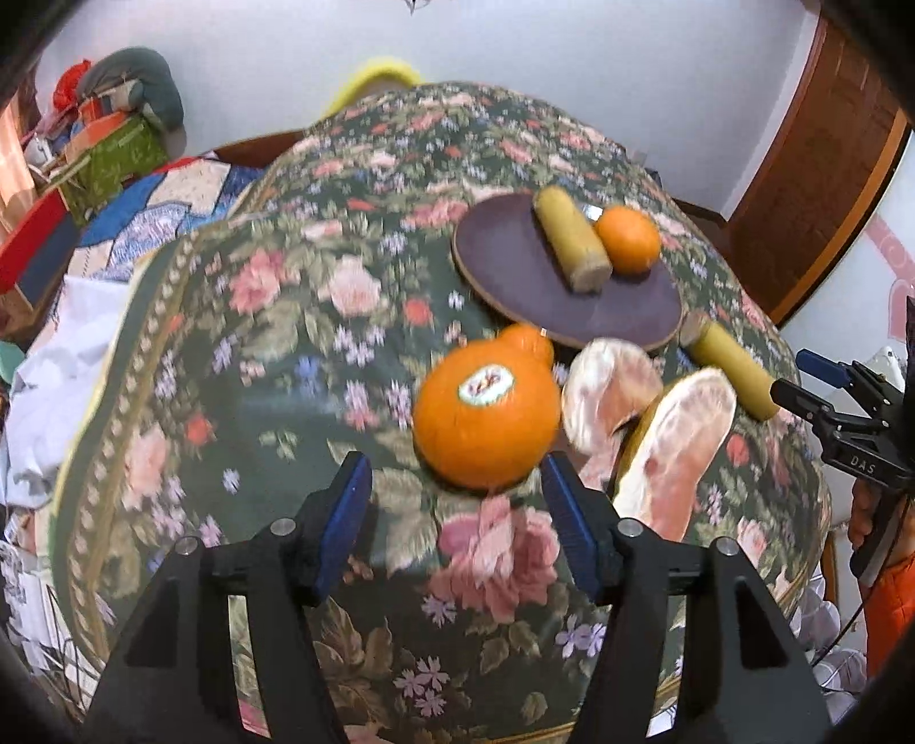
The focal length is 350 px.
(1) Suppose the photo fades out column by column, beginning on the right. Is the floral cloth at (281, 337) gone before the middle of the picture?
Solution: no
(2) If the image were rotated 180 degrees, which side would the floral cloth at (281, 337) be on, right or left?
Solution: right
